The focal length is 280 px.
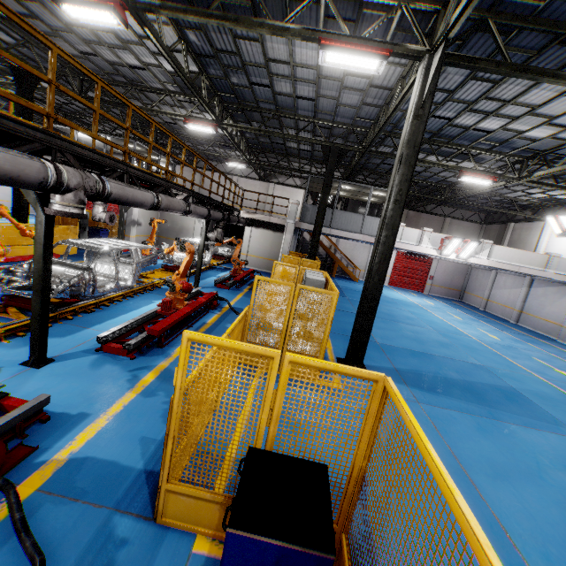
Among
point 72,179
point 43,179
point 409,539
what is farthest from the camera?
point 72,179

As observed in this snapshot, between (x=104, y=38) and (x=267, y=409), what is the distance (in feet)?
49.0

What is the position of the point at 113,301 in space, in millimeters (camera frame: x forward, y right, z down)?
(9508, -5690, 609)

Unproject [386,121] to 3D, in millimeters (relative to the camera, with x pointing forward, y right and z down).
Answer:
(10391, 3783, -5926)

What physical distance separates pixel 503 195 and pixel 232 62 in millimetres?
21038

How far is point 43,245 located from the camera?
16.3 ft

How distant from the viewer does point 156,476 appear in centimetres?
365

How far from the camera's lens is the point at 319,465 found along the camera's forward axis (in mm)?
2766

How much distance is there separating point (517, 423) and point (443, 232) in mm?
25812

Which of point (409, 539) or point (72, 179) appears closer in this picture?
point (409, 539)

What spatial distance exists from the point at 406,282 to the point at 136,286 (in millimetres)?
26931

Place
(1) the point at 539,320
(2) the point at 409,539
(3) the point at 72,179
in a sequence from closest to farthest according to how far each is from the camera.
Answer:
(2) the point at 409,539
(3) the point at 72,179
(1) the point at 539,320

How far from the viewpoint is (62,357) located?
5777 mm

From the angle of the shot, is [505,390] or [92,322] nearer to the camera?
[92,322]

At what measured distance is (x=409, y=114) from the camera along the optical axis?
6.87 meters

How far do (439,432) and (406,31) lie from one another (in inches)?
390

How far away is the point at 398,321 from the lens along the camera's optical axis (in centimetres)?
1491

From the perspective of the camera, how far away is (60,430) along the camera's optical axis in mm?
4051

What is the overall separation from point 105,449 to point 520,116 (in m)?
15.4

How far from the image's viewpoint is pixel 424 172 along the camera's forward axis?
1902 cm

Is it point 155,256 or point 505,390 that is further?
point 155,256

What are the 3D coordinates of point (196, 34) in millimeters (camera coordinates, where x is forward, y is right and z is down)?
(9516, -2899, -8341)

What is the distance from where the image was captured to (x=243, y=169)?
2948cm
